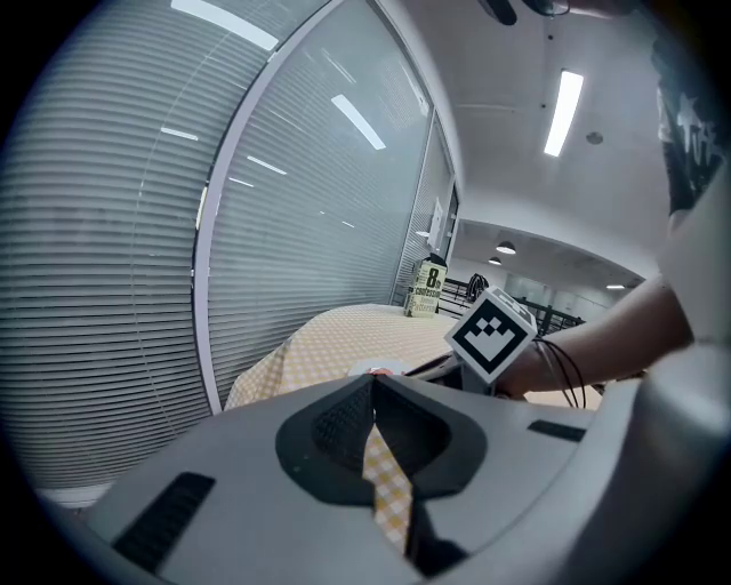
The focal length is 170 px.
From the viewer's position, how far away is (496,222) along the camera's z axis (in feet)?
7.983

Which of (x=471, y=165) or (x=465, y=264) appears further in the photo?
(x=465, y=264)

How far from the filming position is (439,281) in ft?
2.474

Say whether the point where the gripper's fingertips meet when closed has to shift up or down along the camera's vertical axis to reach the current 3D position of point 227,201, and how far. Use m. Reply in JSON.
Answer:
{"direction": "up", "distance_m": 0.278}

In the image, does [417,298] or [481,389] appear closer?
[481,389]

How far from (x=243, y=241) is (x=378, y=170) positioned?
0.690 metres

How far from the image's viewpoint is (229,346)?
1.415ft

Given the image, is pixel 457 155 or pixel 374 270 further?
pixel 457 155

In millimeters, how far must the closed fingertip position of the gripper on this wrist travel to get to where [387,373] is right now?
211

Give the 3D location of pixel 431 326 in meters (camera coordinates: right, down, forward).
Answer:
(0.260, 0.139, 0.668)

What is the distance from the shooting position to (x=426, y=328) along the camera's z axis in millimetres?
629

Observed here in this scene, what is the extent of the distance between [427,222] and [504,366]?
5.235 ft

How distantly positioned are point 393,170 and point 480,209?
8.665ft

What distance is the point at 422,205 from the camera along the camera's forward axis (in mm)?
1265

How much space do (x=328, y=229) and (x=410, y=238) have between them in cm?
79.8

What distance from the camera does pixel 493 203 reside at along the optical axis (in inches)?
95.41

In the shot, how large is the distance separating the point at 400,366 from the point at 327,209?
0.566 metres

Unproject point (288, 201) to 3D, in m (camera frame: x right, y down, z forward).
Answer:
(-0.240, -0.276, 0.466)

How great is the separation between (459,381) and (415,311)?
1.902 feet

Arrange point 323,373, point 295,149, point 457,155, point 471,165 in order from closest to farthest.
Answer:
1. point 323,373
2. point 295,149
3. point 457,155
4. point 471,165

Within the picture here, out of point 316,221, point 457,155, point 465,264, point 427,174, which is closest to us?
point 316,221

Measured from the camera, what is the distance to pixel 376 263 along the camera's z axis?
0.977 m

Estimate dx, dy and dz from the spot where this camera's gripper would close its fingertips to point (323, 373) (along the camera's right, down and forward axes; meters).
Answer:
(-0.081, 0.083, 0.161)

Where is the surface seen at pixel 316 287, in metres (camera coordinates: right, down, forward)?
(-0.199, -0.019, 0.672)

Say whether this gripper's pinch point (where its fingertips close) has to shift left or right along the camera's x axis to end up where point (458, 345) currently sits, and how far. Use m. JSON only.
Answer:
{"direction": "right", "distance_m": 0.082}

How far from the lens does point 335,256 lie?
0.702 metres

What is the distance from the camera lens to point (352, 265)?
31.88 inches
